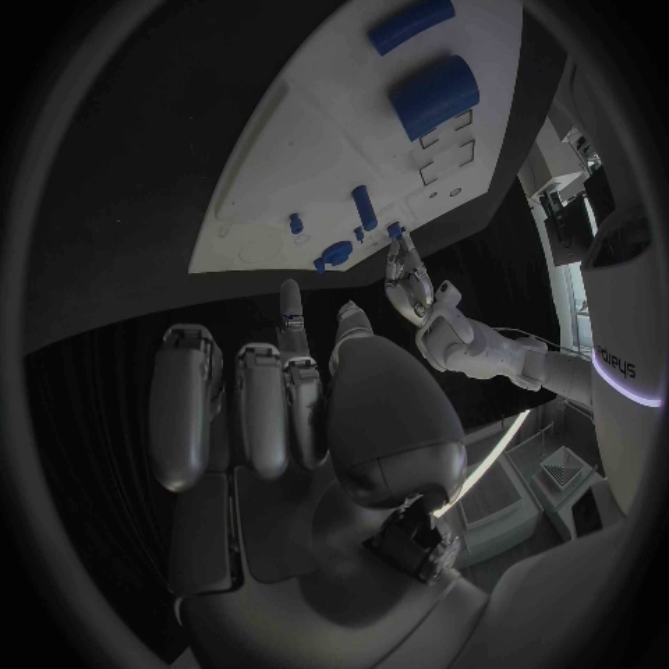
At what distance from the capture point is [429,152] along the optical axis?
13.7cm

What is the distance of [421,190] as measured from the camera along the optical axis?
0.719 ft

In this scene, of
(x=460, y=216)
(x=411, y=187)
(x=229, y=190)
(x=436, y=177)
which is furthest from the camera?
(x=460, y=216)

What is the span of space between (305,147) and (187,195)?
106 mm

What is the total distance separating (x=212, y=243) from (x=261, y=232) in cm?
5.9

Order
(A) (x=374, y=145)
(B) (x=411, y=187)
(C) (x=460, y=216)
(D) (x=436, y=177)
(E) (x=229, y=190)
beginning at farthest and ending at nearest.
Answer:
(C) (x=460, y=216) > (B) (x=411, y=187) > (D) (x=436, y=177) > (A) (x=374, y=145) > (E) (x=229, y=190)

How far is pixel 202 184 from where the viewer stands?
0.116 metres

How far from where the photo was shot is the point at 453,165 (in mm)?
152

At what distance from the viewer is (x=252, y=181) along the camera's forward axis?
0.118 m

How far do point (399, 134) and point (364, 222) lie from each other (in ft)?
0.259

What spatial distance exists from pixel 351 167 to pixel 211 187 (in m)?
0.125

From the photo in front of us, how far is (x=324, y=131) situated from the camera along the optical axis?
0.332 feet

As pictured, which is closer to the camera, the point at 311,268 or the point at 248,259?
the point at 248,259

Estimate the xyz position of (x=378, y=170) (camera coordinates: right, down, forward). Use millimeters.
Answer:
(52, -139, 167)

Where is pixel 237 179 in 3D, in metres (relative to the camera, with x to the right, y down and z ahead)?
(-0.067, -0.090, 0.109)

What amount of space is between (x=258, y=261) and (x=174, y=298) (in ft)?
0.520

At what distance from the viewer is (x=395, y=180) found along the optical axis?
0.635ft

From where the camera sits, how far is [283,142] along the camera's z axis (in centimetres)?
9.9

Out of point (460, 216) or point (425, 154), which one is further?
point (460, 216)

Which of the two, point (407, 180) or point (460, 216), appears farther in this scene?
point (460, 216)

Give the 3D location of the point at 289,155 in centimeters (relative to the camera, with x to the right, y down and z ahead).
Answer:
(-2.9, -10.3, 11.0)

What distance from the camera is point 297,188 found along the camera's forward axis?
146 mm

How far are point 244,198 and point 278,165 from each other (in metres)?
0.037
